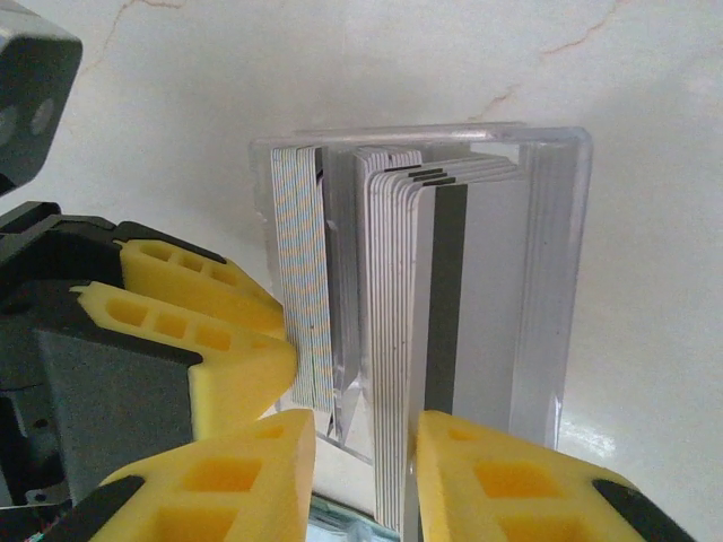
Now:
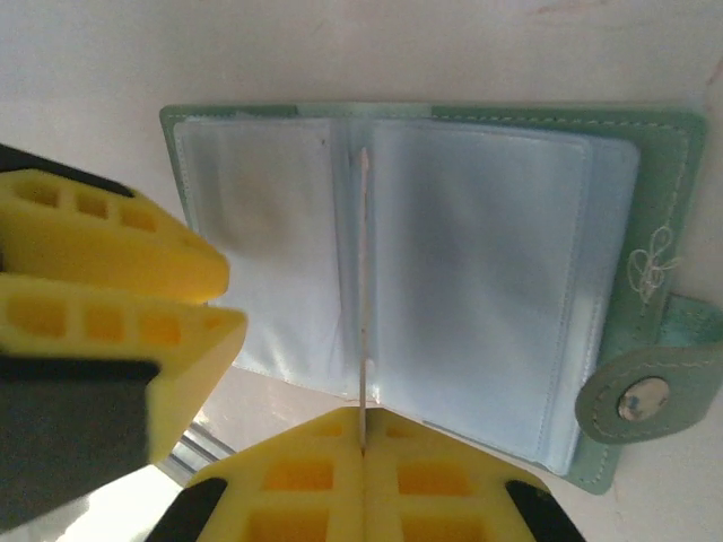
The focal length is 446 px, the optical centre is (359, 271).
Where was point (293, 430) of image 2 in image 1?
on the gripper
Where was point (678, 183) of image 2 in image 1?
out of view
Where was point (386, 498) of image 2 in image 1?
on the gripper
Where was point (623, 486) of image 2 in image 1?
out of view
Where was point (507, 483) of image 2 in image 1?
on the gripper
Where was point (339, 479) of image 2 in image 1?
on the gripper
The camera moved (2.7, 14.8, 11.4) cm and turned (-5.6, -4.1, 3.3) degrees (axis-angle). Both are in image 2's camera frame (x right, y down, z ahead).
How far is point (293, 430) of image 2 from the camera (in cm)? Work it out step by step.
Match in image 1: it moves with the camera, so can't triangulate
Depth ≈ 7.9 cm
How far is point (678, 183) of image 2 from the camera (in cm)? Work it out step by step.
Match in image 1: out of view, so can't triangulate
Depth ≈ 9.2 cm
